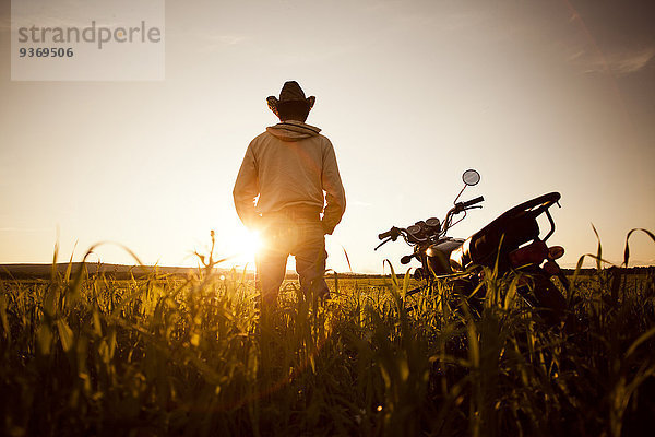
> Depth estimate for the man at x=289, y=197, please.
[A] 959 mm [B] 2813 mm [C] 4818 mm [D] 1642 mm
B
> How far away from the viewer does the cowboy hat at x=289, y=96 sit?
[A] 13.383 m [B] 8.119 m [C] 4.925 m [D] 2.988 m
D
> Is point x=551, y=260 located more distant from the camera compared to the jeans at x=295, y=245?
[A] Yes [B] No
B
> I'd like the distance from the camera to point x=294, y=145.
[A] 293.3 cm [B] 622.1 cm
A
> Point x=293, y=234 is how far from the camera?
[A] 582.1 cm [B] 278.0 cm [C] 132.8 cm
B
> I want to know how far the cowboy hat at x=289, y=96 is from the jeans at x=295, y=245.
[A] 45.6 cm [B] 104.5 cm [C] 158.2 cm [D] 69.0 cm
B
